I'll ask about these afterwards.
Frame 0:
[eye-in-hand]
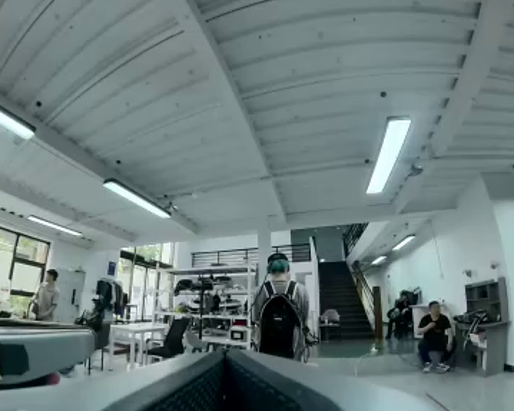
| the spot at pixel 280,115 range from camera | 202 centimeters. |
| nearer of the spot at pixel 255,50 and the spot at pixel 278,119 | The spot at pixel 255,50. |
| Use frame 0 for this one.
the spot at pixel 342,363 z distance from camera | 283 centimeters. |
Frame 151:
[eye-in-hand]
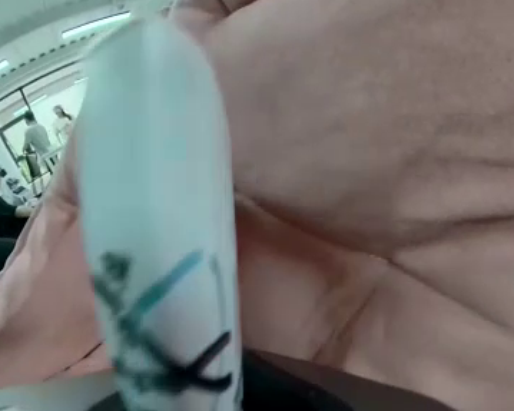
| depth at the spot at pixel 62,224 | 22 centimeters. |
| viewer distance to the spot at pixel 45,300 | 19 centimeters. |
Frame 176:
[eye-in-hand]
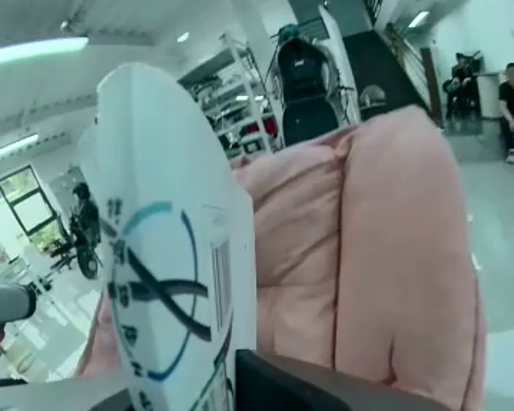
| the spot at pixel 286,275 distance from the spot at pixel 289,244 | 5 centimeters. |
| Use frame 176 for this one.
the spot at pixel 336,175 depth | 33 centimeters. |
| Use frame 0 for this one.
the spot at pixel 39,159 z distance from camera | 203 centimeters. |
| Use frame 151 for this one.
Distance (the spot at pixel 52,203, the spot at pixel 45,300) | 13 centimeters. |
